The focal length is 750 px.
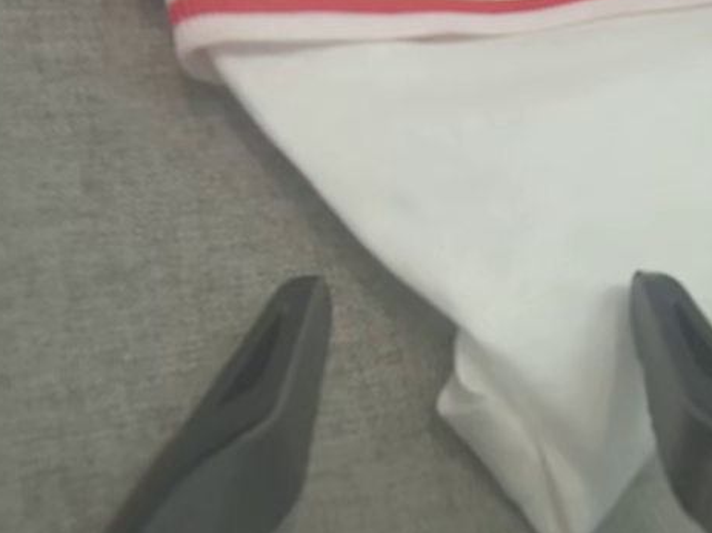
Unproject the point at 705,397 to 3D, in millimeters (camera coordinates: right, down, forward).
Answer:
(38, 15, 78)

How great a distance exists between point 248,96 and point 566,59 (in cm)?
5.1

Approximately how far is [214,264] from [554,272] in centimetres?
4.8

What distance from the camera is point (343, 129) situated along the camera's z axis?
0.11 m

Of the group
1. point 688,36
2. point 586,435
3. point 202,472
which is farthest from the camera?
point 688,36

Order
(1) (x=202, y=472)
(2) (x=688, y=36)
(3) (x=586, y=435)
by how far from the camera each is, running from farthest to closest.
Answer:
(2) (x=688, y=36)
(3) (x=586, y=435)
(1) (x=202, y=472)

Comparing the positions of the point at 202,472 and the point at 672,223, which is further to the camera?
the point at 672,223

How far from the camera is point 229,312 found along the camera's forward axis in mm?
109

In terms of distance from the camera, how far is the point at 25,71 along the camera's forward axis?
11.6 cm

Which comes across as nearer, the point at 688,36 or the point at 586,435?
the point at 586,435

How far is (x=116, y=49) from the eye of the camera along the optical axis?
12.1 centimetres

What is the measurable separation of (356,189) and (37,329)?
4.4 centimetres

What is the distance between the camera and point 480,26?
0.12 m

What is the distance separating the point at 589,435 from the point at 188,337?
55 mm

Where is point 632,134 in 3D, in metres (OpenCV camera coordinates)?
(0.043, -0.021, 0.112)

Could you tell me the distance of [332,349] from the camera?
4.32 inches

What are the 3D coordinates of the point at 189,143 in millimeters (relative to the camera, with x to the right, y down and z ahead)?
(-24, -18, 117)

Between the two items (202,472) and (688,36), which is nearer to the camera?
(202,472)

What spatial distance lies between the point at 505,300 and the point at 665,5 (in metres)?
0.07

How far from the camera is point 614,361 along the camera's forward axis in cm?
10.1

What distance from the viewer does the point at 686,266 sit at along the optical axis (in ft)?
0.35

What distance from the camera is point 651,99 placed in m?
0.11

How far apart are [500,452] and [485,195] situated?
0.118ft
